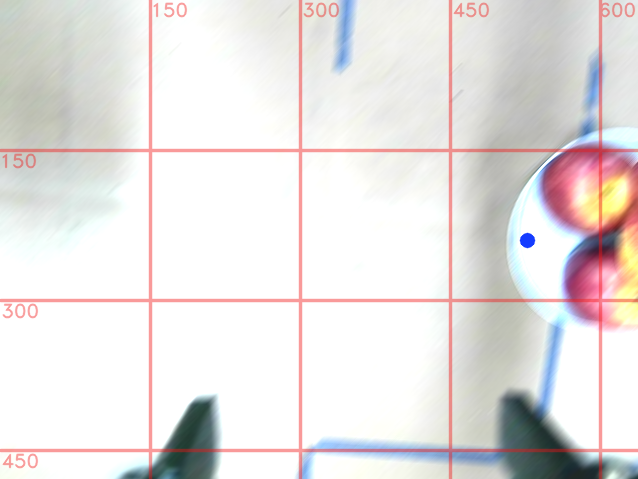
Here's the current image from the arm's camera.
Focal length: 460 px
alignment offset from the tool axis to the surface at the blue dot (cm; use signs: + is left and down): (-18, -3)
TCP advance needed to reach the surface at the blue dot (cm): 28
